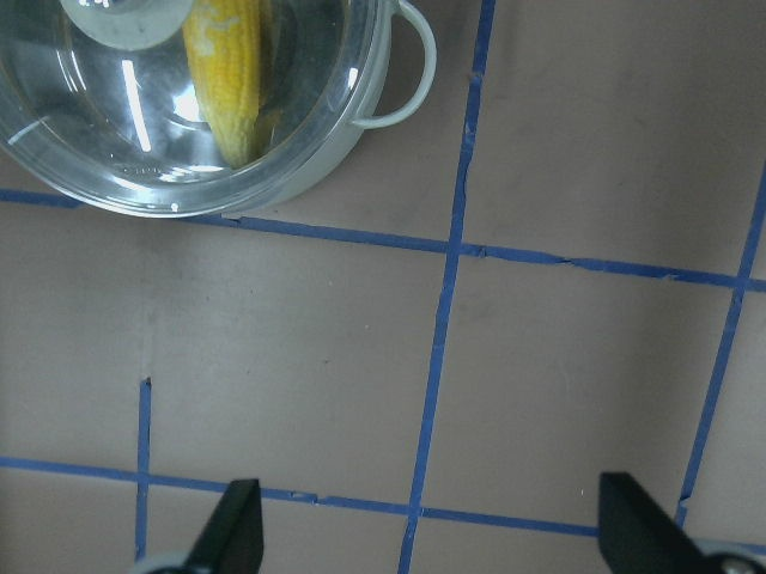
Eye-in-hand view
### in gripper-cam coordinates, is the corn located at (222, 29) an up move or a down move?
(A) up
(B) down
A

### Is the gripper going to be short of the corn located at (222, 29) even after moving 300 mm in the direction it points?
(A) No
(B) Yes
A

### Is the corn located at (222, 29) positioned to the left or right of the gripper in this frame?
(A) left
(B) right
A

